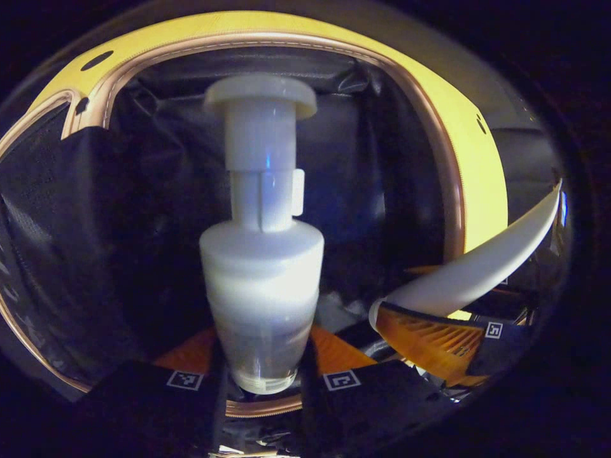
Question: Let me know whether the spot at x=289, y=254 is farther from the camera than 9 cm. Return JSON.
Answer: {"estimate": false}

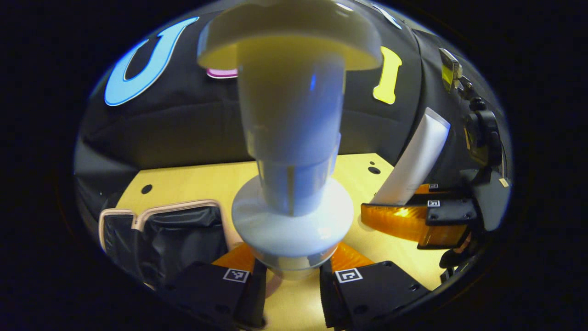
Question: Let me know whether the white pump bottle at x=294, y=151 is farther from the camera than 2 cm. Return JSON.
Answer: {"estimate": true}

